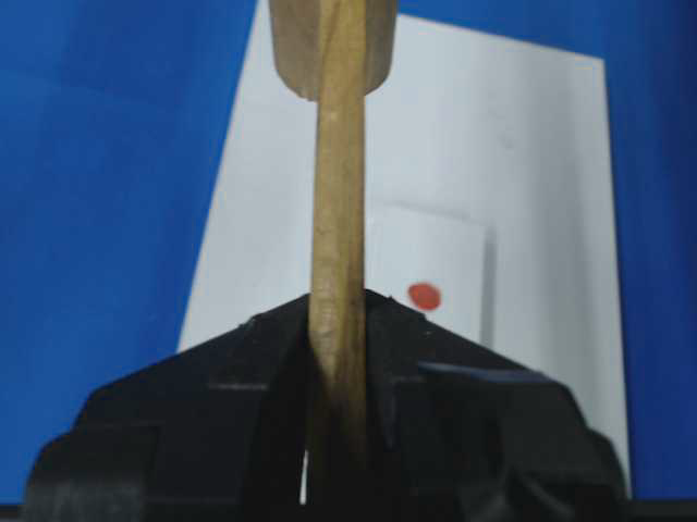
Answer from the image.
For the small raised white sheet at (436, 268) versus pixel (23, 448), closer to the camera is pixel (23, 448).
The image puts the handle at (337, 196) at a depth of 13.4 cm.
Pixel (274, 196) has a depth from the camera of 38.7 cm.
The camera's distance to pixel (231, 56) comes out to 42.4 cm.
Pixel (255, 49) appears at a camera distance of 42.9 cm.
